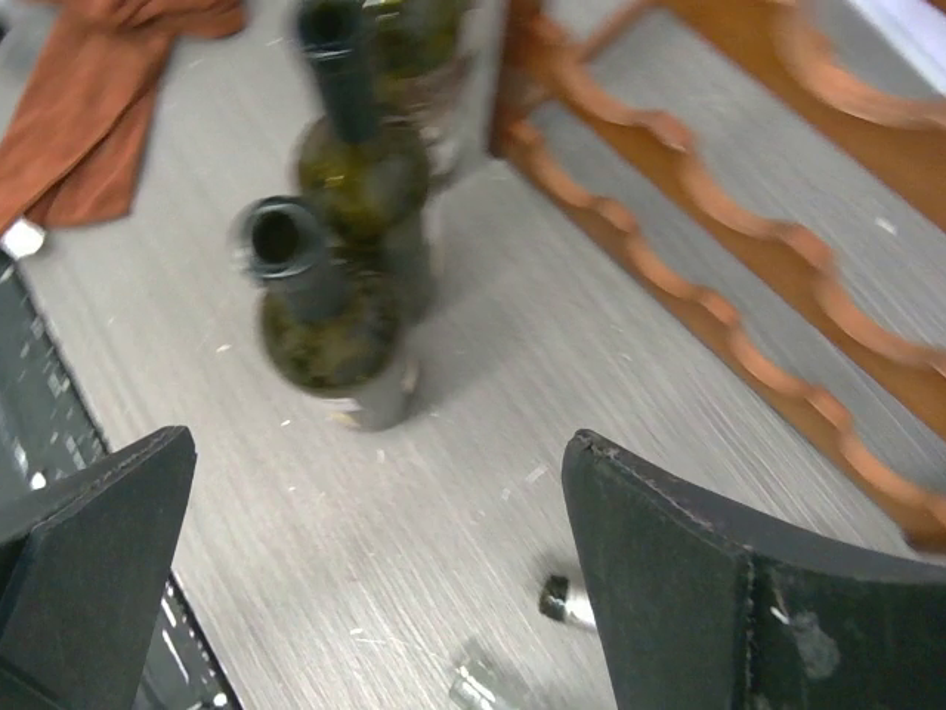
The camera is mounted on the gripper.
The gap from the gripper tips to the wine rack at (934,147) is around 24.4 cm.
Distance from the claw tips to the bottle at (294,265) is estimated at 7.9 cm.
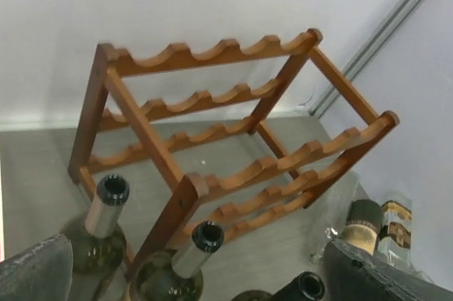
The gap from the gripper tips to the wine bottle at (92,232) is around 27.8 cm.
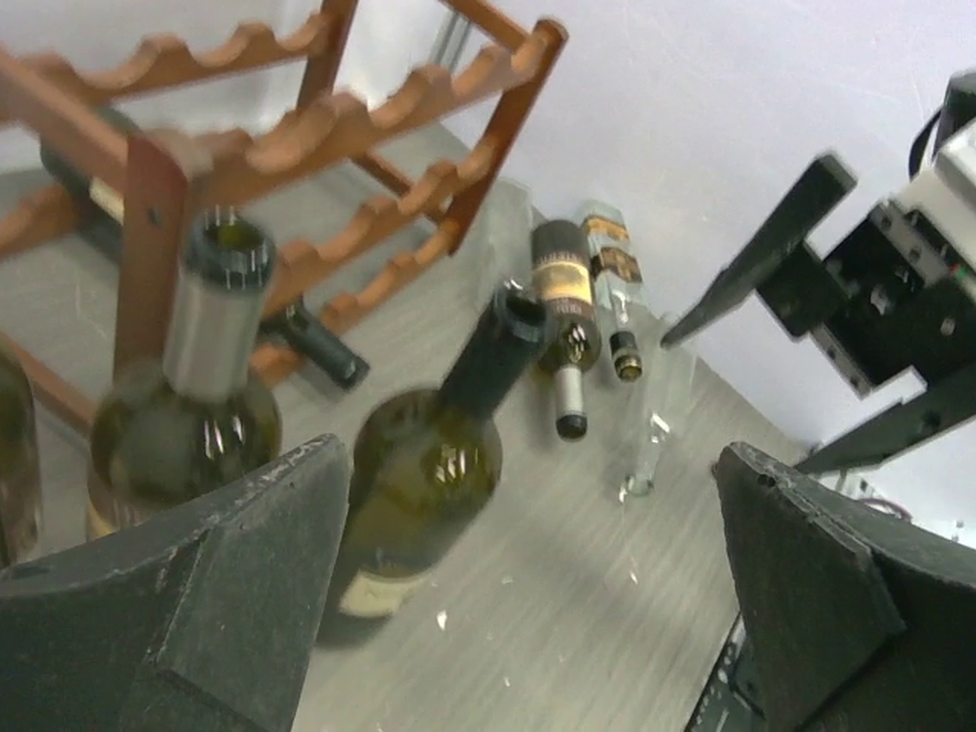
The gap from the gripper tips to the wine bottle at (426,450) is around 16.0 cm.
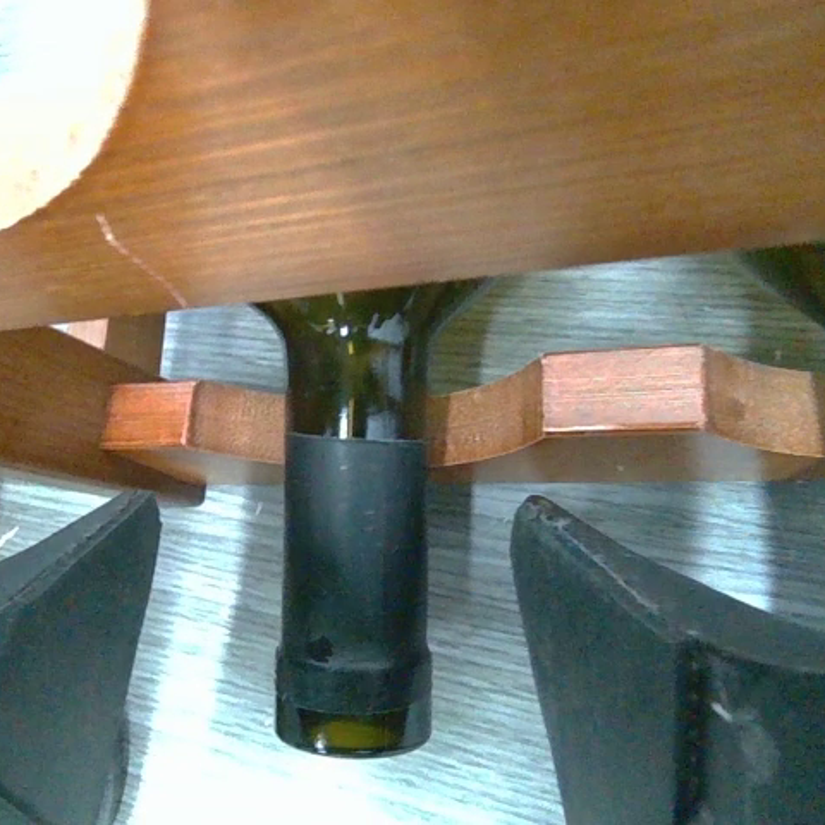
The gap from the gripper tips to the bottle at (354,669) is around 3.3 cm.
